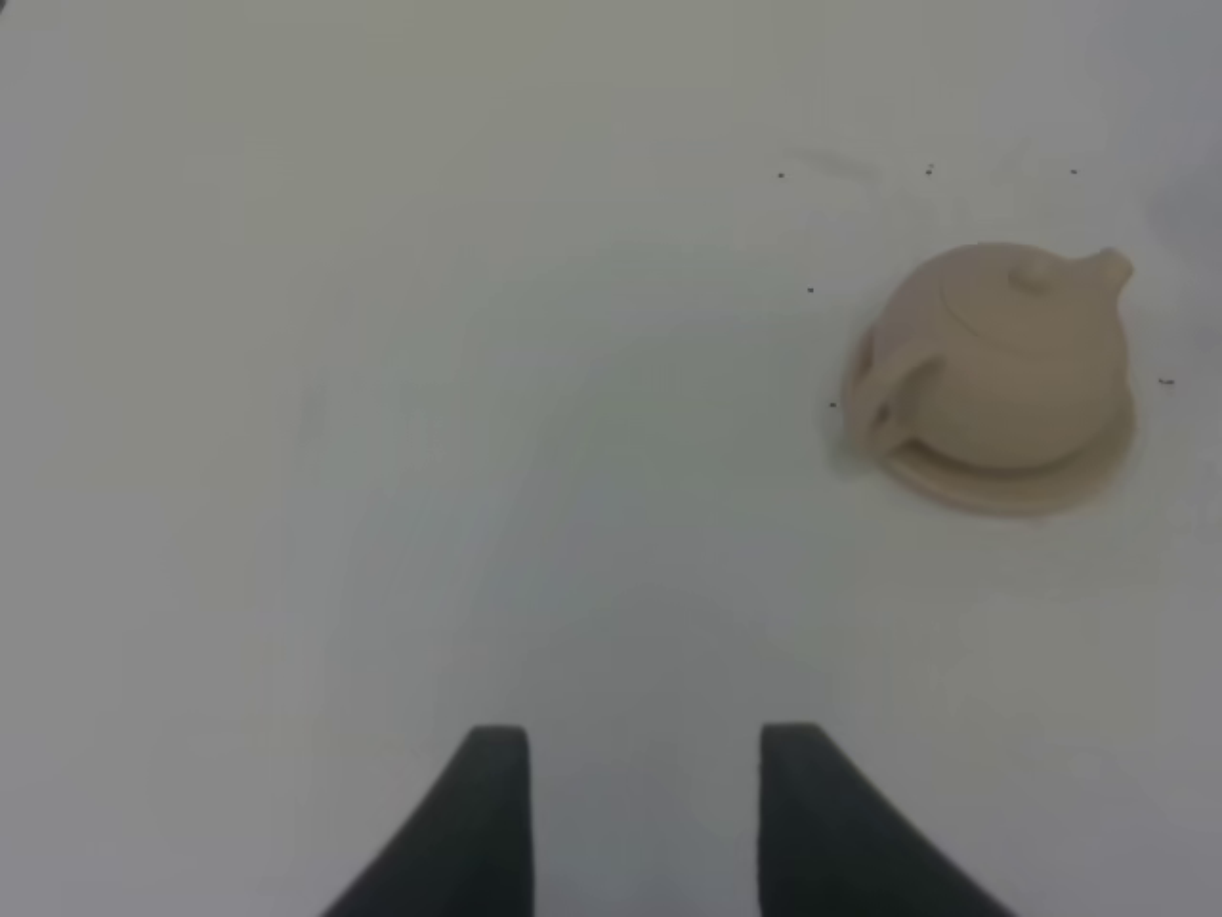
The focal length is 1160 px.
**How wide does the squat light-tan clay teapot @ (995, 352) measure?**
0.086 meters

**wondering how long the teapot lid @ (1033, 300) is**
0.059 meters

**Verify: width of the teapot lid @ (1033, 300) > 0.07 meters?**
No

**Next, the distance between the squat light-tan clay teapot @ (995, 352) and the saucer @ (1051, 488).**
0.057 meters

